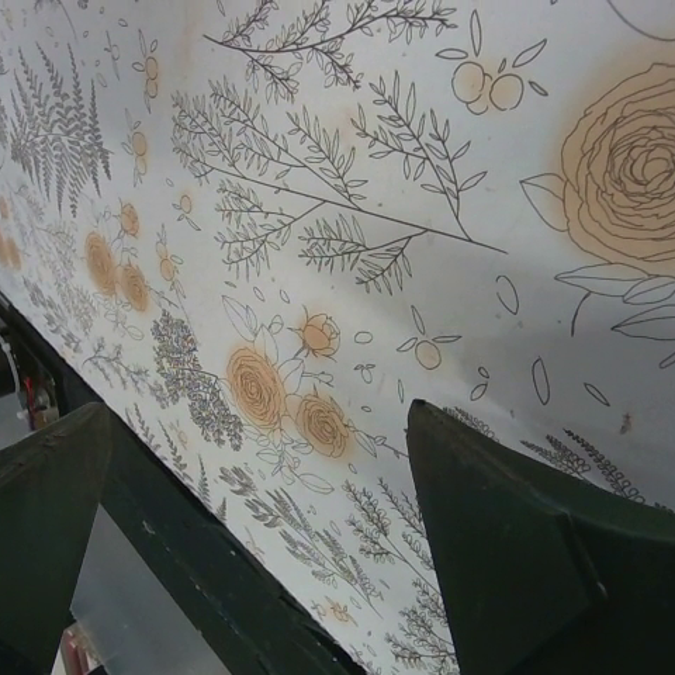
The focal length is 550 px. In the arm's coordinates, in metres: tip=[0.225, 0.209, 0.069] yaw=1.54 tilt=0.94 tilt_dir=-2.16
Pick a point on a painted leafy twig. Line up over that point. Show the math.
Painted leafy twig: at (308, 38)
Going straight down, the gripper lands at: (390, 355)
Offset right in the picture ≈ -0.039 m
Offset up in the picture ≈ 0.094 m
Picture right, in the arm's axes = (cos(yaw), sin(yaw)) = (cos(1.54), sin(1.54)) = (0.031, 1.000)
Picture up, in the arm's axes = (-sin(yaw), cos(yaw)) = (-1.000, 0.031)
Move = offset right × picture right + offset up × picture up = -0.039 × (0.031, 1.000) + 0.094 × (-1.000, 0.031) = (-0.095, -0.036) m
New position = tip + move = (0.225, 0.209) + (-0.095, -0.036) = (0.130, 0.173) m
Distance to move = √((-0.095)² + (-0.036)²) = 0.102 m
Lined up to begin with (within 0.02 m)? 0.102 ≥ 0.02, so no
